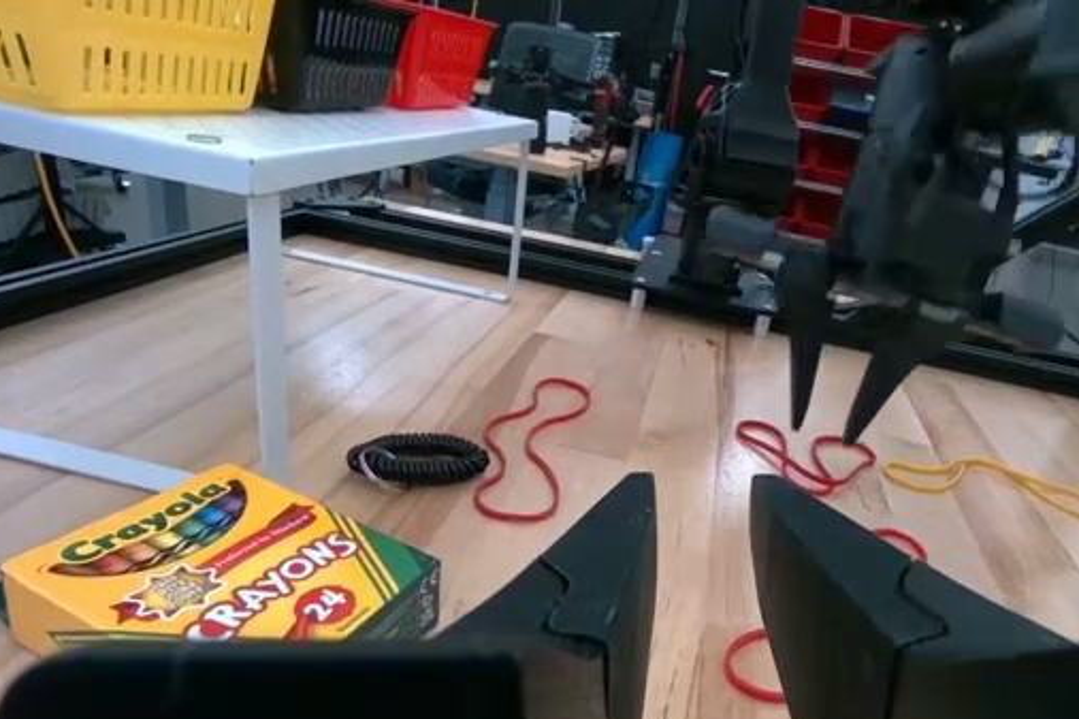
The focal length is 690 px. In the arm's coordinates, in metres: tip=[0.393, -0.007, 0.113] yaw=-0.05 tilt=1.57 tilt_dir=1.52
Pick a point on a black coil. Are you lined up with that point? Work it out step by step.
Black coil: pixel (419, 457)
Spot straight below the gripper: below the image
Gap right in the image ≈ -0.096 m
Gap up in the image ≈ 0.181 m
Image right, in the arm's axes = (cos(yaw), sin(yaw)) = (cos(-0.05), sin(-0.05)) = (0.999, -0.050)
Image up, in the arm's axes = (-sin(yaw), cos(yaw)) = (0.050, 0.999)
Move = gap right · image right + gap up · image up = -0.096 · (0.999, -0.050) + 0.181 · (0.050, 0.999) = (-0.087, 0.186) m
Goal = tip + move = (0.393, -0.007) + (-0.087, 0.186) = (0.306, 0.179) m
Length of the move = √((-0.087)² + 0.186²) = 0.205 m
Lined up (within 0.02 m)? 0.205 ≥ 0.02, so no
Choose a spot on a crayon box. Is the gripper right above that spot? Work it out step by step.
Crayon box: pixel (212, 560)
Spot straight below the gripper: below the image
Gap right in the image ≈ -0.127 m
Gap up in the image ≈ 0.079 m
Image right, in the arm's axes = (cos(yaw), sin(yaw)) = (cos(-0.05), sin(-0.05)) = (0.999, -0.050)
Image up, in the arm's axes = (-sin(yaw), cos(yaw)) = (0.050, 0.999)
Move = gap right · image right + gap up · image up = -0.127 · (0.999, -0.050) + 0.079 · (0.050, 0.999) = (-0.123, 0.085) m
Goal = tip + move = (0.393, -0.007) + (-0.123, 0.085) = (0.270, 0.078) m
Length of the move = √((-0.123)² + 0.085²) = 0.150 m
Lined up (within 0.02 m)? 0.150 ≥ 0.02, so no
